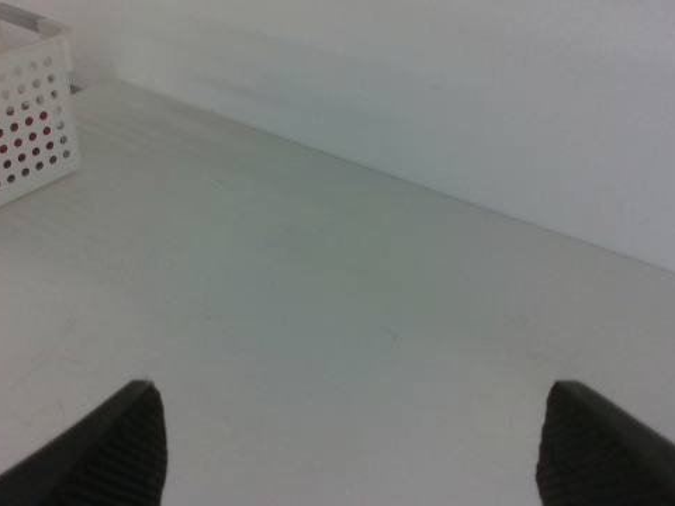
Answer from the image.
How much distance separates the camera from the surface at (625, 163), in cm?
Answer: 56.5
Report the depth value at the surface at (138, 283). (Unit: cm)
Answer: 54.3
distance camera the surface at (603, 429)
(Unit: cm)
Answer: 9.6
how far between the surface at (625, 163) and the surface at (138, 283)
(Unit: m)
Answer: 0.435
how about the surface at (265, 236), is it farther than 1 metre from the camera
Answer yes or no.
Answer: no
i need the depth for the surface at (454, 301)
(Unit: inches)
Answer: 21.3
